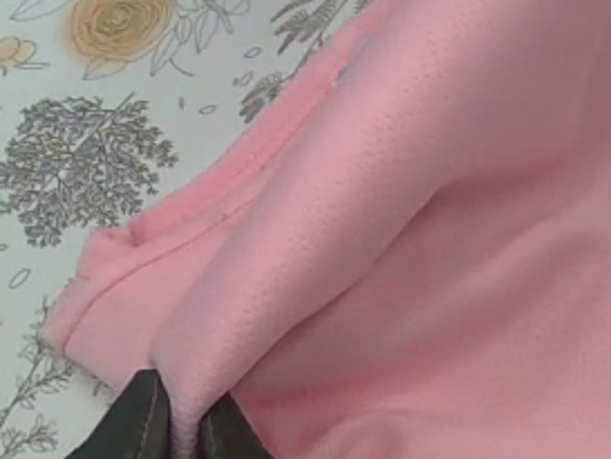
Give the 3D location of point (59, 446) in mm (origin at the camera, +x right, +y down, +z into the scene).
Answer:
(-70, 62, 241)

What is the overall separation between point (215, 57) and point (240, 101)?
2.1cm

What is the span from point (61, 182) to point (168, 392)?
0.538 ft

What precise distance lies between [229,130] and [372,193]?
0.150 metres

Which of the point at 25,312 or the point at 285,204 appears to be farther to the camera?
the point at 25,312

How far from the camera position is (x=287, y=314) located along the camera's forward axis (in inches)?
5.44

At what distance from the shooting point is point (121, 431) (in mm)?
111

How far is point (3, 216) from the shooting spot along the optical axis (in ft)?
0.918

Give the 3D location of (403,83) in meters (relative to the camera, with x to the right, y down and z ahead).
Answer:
(0.014, -0.021, 0.133)

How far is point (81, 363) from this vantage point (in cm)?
24.6

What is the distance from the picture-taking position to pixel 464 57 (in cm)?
13.0

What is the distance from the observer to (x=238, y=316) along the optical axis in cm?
13.7

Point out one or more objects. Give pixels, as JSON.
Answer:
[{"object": "pink t-shirt", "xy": [609, 191]}]

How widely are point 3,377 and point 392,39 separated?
0.568 feet

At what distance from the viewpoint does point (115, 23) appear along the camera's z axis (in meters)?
0.308

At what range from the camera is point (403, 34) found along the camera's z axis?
0.134 meters
